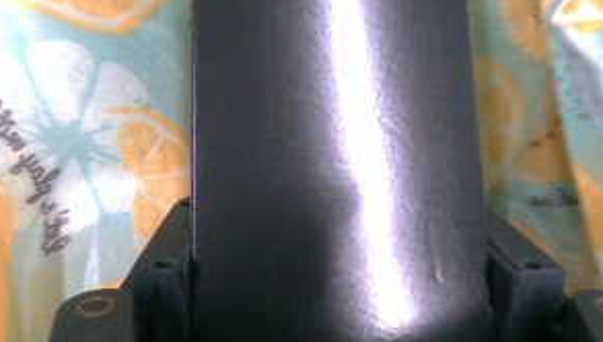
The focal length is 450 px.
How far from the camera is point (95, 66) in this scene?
9.2 centimetres

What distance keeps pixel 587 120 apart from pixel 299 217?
59 millimetres

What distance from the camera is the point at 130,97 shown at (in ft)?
0.310

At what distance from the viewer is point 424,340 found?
0.247 feet

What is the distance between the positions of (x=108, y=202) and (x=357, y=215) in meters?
0.051

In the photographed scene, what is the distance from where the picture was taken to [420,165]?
0.274 feet

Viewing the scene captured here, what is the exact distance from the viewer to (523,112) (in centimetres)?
13.6

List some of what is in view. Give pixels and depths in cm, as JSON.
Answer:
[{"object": "cloth", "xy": [29, 155], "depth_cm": 8.6}, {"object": "glossy black box", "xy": [332, 186], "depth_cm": 8.1}]

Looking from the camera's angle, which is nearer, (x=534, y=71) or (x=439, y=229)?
(x=439, y=229)

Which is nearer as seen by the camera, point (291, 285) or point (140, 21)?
point (291, 285)

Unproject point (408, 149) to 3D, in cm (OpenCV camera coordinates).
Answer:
(2.0, -0.4, 8.4)

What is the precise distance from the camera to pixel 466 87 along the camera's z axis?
0.088m

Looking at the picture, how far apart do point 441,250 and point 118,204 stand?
65 millimetres

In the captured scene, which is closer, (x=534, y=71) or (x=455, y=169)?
(x=455, y=169)

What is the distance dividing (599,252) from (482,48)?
7.9 cm

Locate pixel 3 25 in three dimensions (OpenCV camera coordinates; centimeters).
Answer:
(-5.7, -2.7, 8.4)

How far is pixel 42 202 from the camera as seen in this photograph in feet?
0.288

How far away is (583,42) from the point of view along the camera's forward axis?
89 millimetres
